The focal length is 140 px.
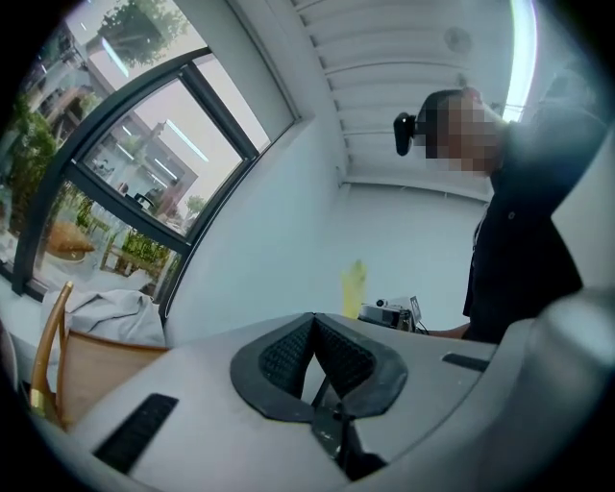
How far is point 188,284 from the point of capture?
658 mm

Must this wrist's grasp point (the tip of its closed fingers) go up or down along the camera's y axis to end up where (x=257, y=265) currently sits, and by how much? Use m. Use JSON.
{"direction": "down", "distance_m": 0.095}

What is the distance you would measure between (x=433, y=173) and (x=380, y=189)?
2.441 ft

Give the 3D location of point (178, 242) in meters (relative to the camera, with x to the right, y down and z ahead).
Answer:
(-0.785, -0.008, 0.695)

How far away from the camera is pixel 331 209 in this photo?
5.987 feet

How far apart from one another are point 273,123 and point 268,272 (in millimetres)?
1252

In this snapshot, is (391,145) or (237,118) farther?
(391,145)

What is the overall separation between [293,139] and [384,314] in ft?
4.15

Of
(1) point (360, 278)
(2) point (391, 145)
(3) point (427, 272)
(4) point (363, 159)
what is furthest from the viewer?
(4) point (363, 159)

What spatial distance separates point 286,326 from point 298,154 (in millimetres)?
1277

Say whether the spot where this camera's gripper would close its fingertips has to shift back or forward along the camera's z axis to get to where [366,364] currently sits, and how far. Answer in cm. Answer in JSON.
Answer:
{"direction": "back", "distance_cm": 5.4}

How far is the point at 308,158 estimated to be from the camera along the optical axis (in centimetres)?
120.8

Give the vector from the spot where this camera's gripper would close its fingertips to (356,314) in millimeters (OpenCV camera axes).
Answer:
(70, 63, 109)

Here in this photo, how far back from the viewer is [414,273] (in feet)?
3.92

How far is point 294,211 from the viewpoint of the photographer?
3.945 ft

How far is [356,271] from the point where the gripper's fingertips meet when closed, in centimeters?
14.3

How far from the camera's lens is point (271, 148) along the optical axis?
3.506 ft

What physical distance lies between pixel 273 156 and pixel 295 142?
8.72 inches

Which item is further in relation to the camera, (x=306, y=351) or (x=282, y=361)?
(x=306, y=351)

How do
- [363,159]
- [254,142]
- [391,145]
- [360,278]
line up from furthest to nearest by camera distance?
[363,159] → [391,145] → [254,142] → [360,278]

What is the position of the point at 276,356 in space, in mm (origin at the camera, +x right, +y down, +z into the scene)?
(-18, 60, 65)

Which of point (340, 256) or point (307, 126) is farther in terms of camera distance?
point (340, 256)

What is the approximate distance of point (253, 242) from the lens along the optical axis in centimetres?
89.2

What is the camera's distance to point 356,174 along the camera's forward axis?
1.88 m

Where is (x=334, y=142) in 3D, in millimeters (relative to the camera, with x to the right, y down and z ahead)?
(292, -1170, 1464)

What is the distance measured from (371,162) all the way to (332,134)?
67.5 cm

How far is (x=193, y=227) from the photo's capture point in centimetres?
77.6
